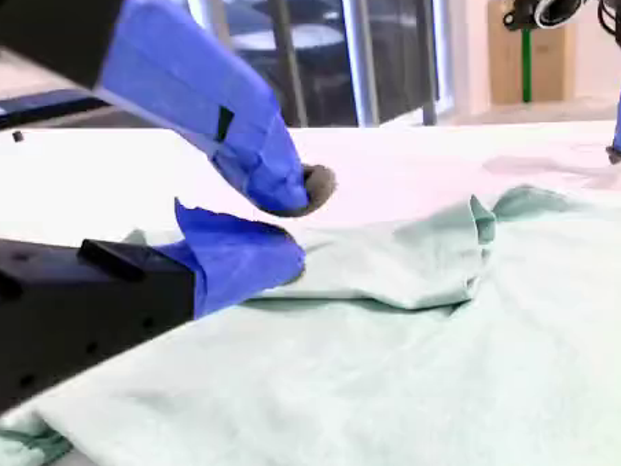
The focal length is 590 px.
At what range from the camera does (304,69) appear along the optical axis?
239.2 centimetres

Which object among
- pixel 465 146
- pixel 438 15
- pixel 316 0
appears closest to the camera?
pixel 465 146

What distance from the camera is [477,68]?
288.9cm

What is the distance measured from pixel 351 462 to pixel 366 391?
0.105ft

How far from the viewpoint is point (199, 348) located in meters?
0.215

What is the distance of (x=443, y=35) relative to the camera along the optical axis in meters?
2.850

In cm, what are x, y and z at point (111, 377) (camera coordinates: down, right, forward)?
(5.3, -6.5, 20.2)

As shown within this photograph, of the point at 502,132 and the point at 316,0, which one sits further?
the point at 316,0

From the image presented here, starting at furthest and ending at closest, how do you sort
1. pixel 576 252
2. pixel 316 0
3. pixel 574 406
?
pixel 316 0 > pixel 576 252 > pixel 574 406

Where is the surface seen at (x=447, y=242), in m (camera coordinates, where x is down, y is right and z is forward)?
(0.005, 0.063, 0.266)

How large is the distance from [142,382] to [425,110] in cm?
284.2

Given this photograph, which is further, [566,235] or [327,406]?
[566,235]

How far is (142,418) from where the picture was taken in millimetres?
178

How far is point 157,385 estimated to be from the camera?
194 millimetres

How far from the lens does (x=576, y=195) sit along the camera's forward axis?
33.5 cm

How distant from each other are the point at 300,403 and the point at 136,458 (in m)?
0.046

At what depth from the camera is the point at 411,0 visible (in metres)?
2.667

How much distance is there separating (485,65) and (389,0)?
65.4cm

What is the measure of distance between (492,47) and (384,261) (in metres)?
2.978

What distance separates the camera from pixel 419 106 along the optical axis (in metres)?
2.863

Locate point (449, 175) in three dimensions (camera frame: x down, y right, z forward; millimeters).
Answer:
(-45, 99, 412)

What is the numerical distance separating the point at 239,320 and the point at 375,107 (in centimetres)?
255.3

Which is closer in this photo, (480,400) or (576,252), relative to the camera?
(480,400)
